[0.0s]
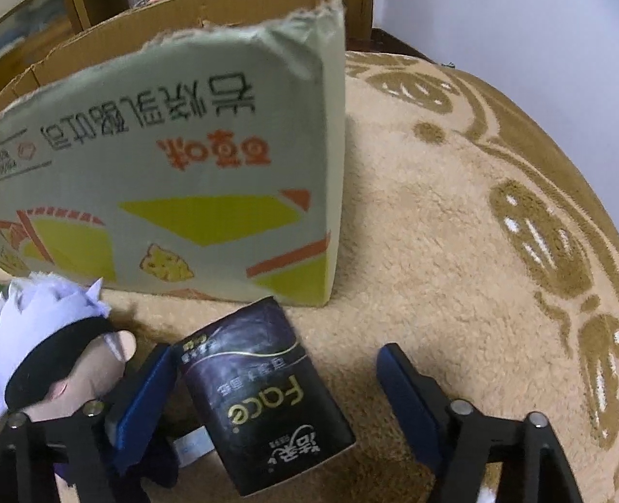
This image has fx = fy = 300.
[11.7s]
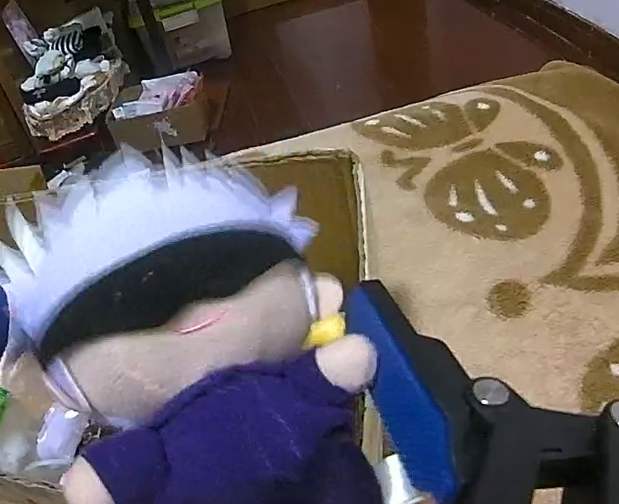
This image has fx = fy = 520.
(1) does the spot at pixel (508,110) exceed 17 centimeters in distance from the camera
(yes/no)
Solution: Yes
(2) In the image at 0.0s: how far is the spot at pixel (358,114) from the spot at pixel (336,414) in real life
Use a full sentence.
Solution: Taking depth into account, the spot at pixel (336,414) and the spot at pixel (358,114) are 19.9 centimeters apart.
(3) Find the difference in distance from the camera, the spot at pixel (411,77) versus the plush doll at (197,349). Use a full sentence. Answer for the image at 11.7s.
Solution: From the camera, the spot at pixel (411,77) is more distant than the plush doll at (197,349) by 122.4 centimeters.
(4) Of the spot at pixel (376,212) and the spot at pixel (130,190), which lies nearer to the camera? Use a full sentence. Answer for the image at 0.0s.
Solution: Between the spot at pixel (376,212) and the spot at pixel (130,190), the lens is nearest to the spot at pixel (130,190).
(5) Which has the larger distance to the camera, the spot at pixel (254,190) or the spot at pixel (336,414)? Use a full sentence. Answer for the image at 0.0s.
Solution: Comparing how far the spot at pixel (254,190) and the spot at pixel (336,414) are from the camera, the farther is the spot at pixel (336,414).
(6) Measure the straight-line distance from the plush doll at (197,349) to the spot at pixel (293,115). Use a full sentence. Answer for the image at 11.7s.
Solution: A string stretched from the plush doll at (197,349) to the spot at pixel (293,115) would measure 122.6 centimeters.
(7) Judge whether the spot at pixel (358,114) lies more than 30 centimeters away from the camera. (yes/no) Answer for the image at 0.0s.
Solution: No
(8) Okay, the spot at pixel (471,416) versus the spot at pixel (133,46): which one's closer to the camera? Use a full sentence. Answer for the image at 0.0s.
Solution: Of the spot at pixel (471,416) and the spot at pixel (133,46), nearest the camera position is the spot at pixel (471,416).
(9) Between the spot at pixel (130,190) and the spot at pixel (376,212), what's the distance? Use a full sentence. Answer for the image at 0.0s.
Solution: The spot at pixel (130,190) and the spot at pixel (376,212) sit about 12.0 centimeters from each other.
